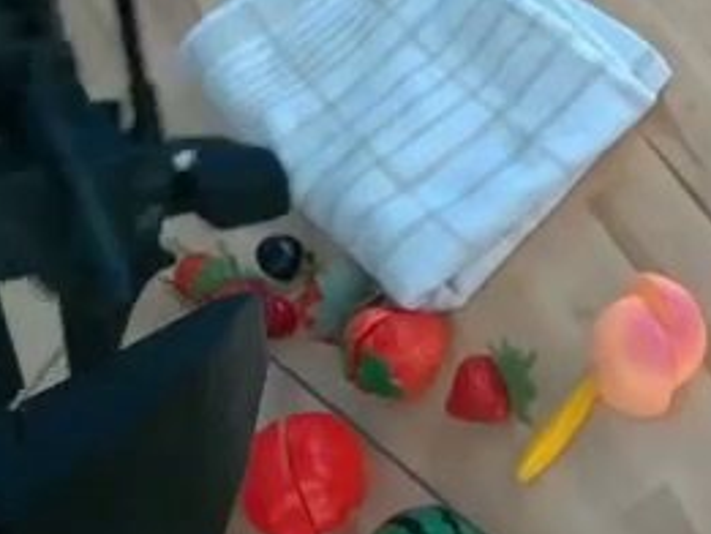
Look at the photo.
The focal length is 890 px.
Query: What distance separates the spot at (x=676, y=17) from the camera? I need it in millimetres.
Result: Around 452 millimetres
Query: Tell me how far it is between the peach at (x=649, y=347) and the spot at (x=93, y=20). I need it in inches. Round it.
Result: Around 17 inches
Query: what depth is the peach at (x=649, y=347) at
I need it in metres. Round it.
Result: Around 0.37 metres
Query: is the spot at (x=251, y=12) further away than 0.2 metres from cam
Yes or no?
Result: Yes
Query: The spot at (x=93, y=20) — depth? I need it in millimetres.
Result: Around 620 millimetres
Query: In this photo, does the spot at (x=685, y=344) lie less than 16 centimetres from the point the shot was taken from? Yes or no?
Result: No
